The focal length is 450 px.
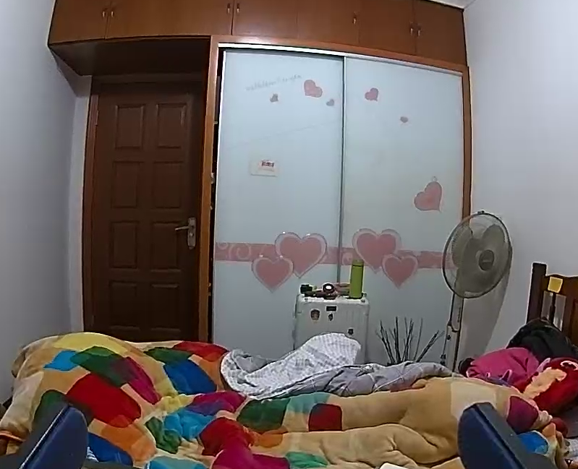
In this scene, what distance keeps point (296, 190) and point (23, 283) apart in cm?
160.0

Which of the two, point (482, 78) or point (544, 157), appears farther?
point (482, 78)

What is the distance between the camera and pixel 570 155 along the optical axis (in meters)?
1.619

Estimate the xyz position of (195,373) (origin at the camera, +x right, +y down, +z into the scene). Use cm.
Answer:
(-27.1, 40.2, 122.7)

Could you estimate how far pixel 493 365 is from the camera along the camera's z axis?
1.520 m

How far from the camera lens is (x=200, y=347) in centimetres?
138.0

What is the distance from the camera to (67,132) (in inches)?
107.37

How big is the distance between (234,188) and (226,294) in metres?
0.586

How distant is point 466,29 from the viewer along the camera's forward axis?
2.509m

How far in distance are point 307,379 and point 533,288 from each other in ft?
3.958

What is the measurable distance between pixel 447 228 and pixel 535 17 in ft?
4.395

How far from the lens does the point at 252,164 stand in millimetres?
2429

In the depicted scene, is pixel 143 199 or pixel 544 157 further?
pixel 143 199

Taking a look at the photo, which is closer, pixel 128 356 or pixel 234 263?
pixel 128 356

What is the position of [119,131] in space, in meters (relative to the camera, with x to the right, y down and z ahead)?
(-1.175, -0.744, 2.903)

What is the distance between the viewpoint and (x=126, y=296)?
292.6 cm

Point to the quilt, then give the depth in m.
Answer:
(199, 399), 1.102 m

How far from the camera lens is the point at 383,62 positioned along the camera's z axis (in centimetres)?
248.8
